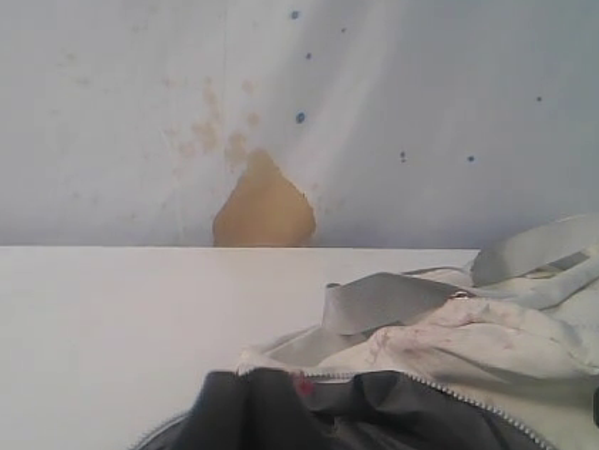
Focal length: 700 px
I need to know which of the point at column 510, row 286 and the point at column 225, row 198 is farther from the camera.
point at column 225, row 198
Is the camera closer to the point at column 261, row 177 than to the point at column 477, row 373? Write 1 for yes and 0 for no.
0
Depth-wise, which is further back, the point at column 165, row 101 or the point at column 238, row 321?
point at column 165, row 101
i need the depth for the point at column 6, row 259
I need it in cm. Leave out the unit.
73
